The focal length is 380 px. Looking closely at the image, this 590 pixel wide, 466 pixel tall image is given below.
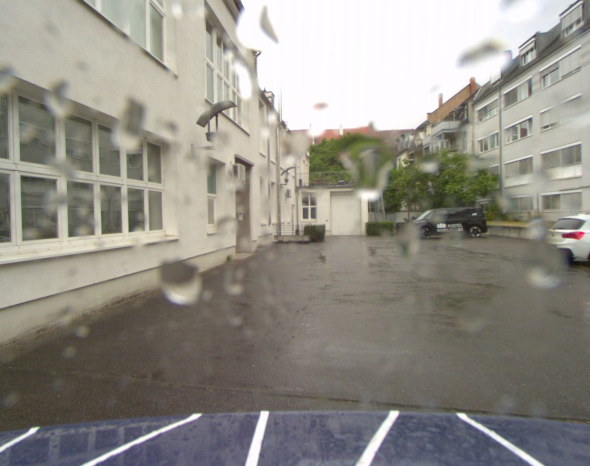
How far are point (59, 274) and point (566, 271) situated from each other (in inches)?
480

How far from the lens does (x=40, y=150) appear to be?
7.18 meters

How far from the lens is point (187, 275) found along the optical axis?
900 cm

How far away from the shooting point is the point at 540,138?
3015 centimetres

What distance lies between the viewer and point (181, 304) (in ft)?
22.4

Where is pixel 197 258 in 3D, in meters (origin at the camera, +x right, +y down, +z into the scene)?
(-2.51, 0.65, 9.52)

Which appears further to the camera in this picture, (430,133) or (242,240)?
(430,133)

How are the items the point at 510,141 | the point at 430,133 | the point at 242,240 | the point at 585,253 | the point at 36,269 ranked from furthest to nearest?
the point at 430,133
the point at 510,141
the point at 242,240
the point at 585,253
the point at 36,269

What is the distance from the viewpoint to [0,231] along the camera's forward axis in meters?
4.32

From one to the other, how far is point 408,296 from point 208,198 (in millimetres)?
6312

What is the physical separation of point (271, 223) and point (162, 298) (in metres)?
13.7

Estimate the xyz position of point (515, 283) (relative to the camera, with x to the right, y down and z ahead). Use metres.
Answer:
(5.11, 1.17, 9.50)

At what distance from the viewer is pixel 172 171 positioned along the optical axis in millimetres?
8313

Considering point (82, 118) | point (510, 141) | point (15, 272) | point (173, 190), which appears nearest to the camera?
point (15, 272)

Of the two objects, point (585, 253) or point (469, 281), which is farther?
point (585, 253)

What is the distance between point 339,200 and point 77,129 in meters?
27.0

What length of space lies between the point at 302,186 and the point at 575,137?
1861 cm

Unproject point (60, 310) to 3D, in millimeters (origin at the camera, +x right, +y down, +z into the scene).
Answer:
(-3177, 1040, 4977)

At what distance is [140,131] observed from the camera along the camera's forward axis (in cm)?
681

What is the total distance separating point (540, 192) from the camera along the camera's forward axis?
30233 mm

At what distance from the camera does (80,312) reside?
5.36m

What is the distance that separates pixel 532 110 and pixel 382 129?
49.3 metres

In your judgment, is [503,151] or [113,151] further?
[503,151]
